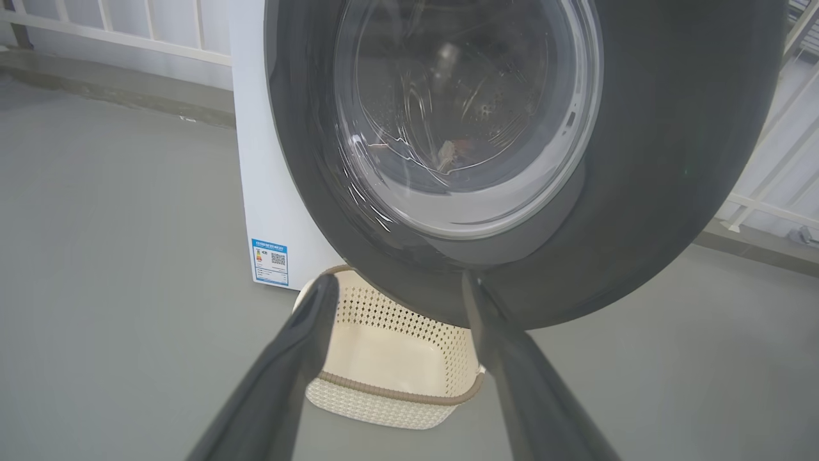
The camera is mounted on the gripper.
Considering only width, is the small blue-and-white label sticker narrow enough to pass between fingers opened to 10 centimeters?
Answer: Yes.
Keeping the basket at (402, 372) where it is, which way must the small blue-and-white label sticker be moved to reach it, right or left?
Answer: Right.
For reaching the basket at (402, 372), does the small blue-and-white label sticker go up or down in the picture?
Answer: Down.
